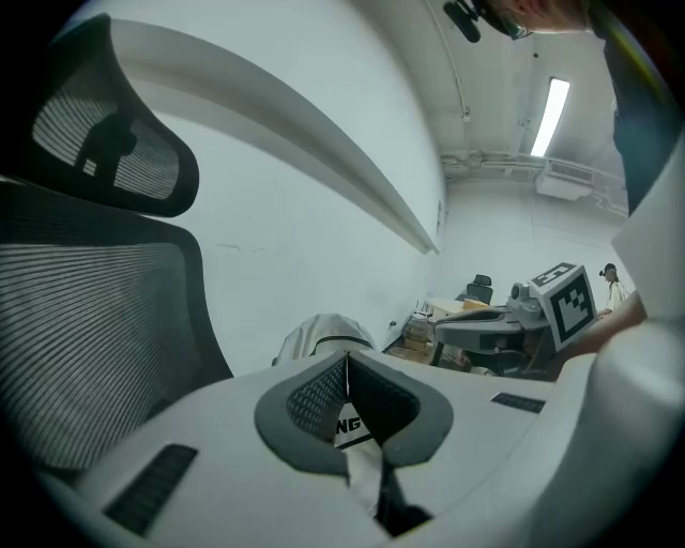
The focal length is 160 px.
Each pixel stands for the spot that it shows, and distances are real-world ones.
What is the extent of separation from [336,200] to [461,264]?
292.9 centimetres

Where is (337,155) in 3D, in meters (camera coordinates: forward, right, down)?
(0.595, -0.026, -0.499)

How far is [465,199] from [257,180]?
11.513ft

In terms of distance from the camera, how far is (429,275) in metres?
2.547

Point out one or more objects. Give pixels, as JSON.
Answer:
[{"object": "bag", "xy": [320, 336]}]

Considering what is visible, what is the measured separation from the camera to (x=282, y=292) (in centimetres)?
57.7

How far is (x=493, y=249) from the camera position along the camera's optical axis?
2.248 meters

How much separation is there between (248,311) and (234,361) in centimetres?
18.6

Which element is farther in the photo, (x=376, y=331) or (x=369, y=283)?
(x=376, y=331)

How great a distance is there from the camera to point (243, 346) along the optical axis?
48.1cm

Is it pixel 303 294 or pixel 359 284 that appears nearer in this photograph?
pixel 303 294

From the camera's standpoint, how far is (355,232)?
2.786 ft

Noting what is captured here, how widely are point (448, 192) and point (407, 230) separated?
232.6cm

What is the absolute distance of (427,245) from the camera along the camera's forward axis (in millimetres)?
2097

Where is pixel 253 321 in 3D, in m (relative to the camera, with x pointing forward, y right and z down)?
(0.503, -0.313, 0.166)

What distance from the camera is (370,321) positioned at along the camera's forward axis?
46.05 inches

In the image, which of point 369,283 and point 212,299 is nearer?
point 212,299

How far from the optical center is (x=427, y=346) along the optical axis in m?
1.790
